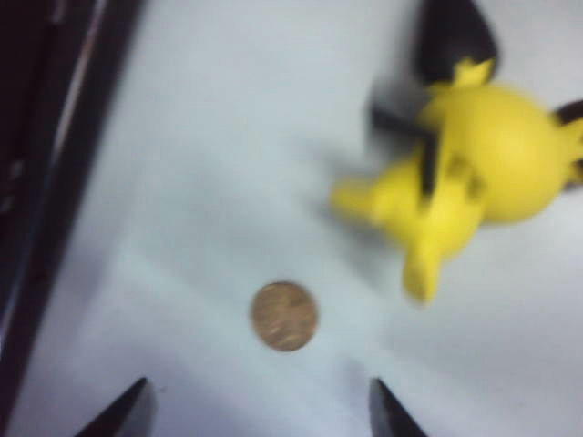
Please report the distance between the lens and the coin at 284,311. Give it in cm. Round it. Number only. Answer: 12
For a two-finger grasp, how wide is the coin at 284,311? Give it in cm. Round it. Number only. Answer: 2
